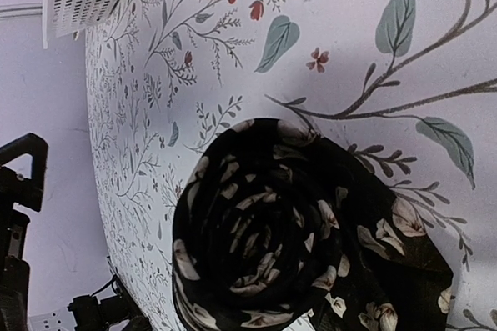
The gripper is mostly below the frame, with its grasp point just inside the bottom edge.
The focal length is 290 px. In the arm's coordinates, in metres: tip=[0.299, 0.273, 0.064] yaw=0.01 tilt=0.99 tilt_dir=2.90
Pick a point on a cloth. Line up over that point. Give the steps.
Cloth: at (286, 230)
Spot straight below the gripper: (235, 328)
Error right in the picture ~ -0.006 m (measured parallel to the ground, though from here the point appears right of the landing spot)
Error up in the picture ~ 0.030 m
Picture right, in the arm's axes = (cos(yaw), sin(yaw)) = (cos(0.01), sin(0.01)) = (1.000, 0.010)
Picture up, in the arm's axes = (-sin(yaw), cos(yaw)) = (-0.010, 1.000)
Move = error right * picture right + error up * picture up = -0.006 * (1.000, 0.010) + 0.030 * (-0.010, 1.000) = (-0.006, 0.030) m
New position = tip + move = (0.299, 0.273) + (-0.006, 0.030) = (0.293, 0.303) m
Length of the move = sqrt((-0.006)**2 + 0.030**2) = 0.031 m
Already lined up (within 0.02 m)? 0.031 >= 0.02, so no
